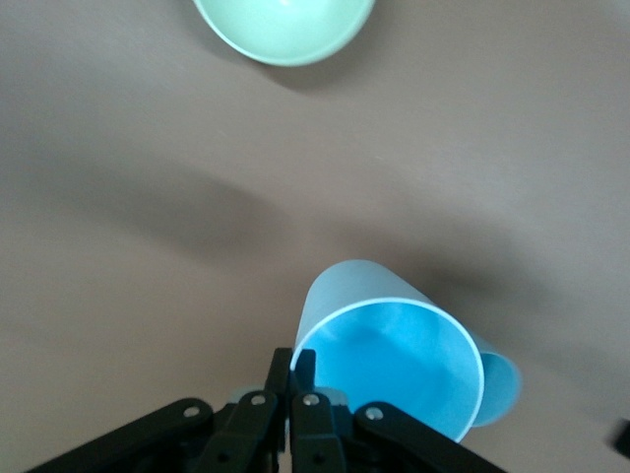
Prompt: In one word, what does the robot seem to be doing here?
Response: Grasping

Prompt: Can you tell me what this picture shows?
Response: Black gripper jaws are at a light blue cup on a plain greyish surface, with another rounded blue shape beside the cup and part of a mint-green bowl or cup at the top edge.

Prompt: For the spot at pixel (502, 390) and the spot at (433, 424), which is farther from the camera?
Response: spot at pixel (502, 390)

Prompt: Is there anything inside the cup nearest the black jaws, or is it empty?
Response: It looks empty

